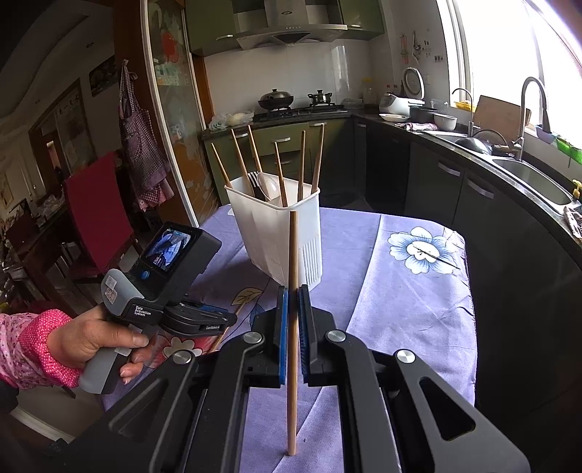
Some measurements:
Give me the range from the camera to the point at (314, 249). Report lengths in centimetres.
29.6 cm
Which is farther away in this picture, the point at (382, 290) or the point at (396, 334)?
the point at (382, 290)
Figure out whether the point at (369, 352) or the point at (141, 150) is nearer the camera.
the point at (369, 352)
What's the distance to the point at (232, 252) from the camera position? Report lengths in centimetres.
44.5 cm
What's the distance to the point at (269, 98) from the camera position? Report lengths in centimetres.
164.6 cm
